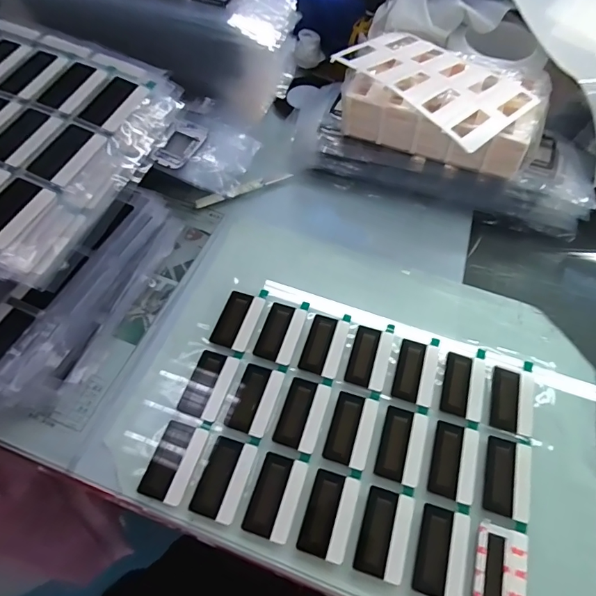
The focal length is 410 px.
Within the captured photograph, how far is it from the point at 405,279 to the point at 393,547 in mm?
227

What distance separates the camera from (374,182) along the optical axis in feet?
1.440

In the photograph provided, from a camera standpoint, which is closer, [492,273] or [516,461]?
[516,461]

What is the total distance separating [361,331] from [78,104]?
310mm

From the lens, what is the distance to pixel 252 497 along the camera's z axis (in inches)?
12.29

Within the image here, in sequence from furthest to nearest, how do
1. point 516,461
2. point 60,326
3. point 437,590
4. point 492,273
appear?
point 492,273
point 60,326
point 516,461
point 437,590

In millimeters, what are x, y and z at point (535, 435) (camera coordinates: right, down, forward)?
(191, 110, 318)

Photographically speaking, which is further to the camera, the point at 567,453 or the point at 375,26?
the point at 375,26

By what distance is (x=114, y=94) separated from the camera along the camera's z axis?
35.8 cm

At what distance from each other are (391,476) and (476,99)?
1.098 feet

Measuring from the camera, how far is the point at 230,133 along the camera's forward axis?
0.426 meters

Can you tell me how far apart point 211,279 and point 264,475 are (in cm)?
18.4

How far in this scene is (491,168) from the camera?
0.378m

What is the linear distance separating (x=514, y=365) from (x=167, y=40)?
0.465 m

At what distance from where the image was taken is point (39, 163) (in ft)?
1.092

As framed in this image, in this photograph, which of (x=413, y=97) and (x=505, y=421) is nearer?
(x=505, y=421)

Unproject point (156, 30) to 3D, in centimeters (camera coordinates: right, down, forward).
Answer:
(-14.3, -27.2, 42.1)

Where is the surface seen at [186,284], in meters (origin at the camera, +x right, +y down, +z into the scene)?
(-0.106, -0.014, 0.407)

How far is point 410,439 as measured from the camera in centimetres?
32.2

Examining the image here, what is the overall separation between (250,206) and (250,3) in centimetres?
19.8

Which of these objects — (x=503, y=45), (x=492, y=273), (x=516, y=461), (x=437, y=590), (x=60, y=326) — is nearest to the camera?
(x=437, y=590)

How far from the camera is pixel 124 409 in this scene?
354mm

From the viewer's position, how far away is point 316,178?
457mm
